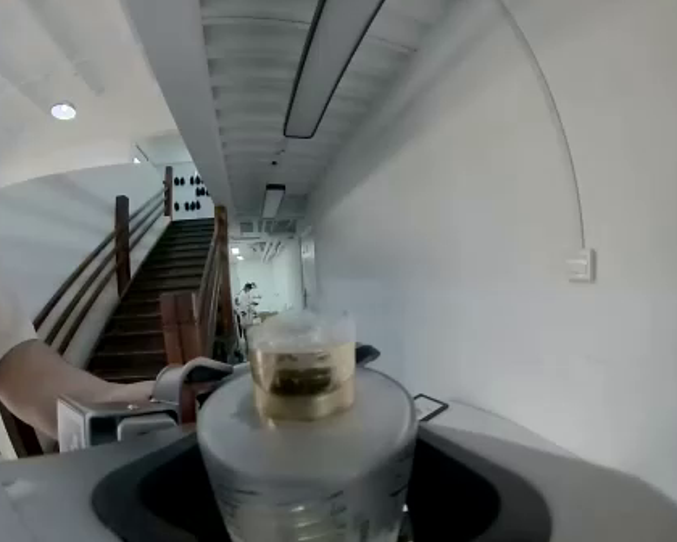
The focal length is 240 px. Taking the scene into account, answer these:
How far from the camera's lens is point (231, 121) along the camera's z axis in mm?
1701

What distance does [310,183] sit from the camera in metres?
3.21

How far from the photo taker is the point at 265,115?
5.618 ft

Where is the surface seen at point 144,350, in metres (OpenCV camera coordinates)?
(-1.815, 0.717, 1.786)

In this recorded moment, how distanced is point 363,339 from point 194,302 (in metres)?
1.43

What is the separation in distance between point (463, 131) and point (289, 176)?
2.35 meters

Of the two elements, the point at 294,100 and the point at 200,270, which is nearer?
the point at 294,100

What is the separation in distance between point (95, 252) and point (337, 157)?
286.2 cm

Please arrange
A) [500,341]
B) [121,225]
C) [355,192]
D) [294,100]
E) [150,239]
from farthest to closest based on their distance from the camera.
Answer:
[150,239] > [121,225] > [355,192] > [294,100] > [500,341]

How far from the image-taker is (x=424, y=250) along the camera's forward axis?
1.30 metres

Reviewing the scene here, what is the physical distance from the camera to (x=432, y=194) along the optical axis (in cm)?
121.5

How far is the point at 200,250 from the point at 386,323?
3.19 metres

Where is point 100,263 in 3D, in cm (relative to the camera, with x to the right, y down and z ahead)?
(-270.2, -16.3, 205.9)

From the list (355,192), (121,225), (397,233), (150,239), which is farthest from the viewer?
(150,239)

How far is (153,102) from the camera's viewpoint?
3413 millimetres

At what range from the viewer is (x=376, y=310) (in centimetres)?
183.1

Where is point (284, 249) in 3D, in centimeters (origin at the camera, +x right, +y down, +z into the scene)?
(-117.2, -48.9, 524.7)

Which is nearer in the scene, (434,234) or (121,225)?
(434,234)

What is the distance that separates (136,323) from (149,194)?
114.55 inches

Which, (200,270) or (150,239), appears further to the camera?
(150,239)

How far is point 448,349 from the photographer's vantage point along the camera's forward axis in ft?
3.67

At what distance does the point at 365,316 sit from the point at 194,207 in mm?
5549

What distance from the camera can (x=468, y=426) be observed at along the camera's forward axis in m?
0.76
